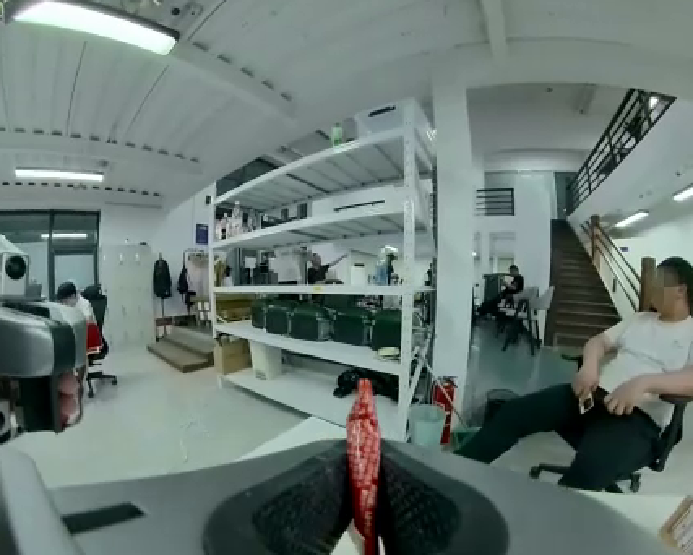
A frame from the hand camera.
Input: Between point (570,301) and point (150,247), which is nearer the lens? Answer in a sentence.
Output: Comparing point (150,247) with point (570,301), the nearer to the camera is point (570,301).
Input: Work out which of point (185,309) and point (172,388) is closer to the camera. Answer in a sentence.
Output: Of point (172,388) and point (185,309), the one nearer the lens is point (172,388).
Input: Which is further into the scene, point (241,383) or point (185,283)? Answer in a sentence.
Output: Of point (241,383) and point (185,283), the one with the larger depth is point (185,283).
Input: how far away is point (185,309) from point (172,388)
Give it in m. A rough figure will do. Answer in a sentence.
Output: Point (172,388) and point (185,309) are 3.0m apart.
Input: In the actual world, point (185,283) is how far from point (150,247), in m? A rough figure will do. Answer in a sentence.
Output: Point (185,283) and point (150,247) are 1.0m apart.
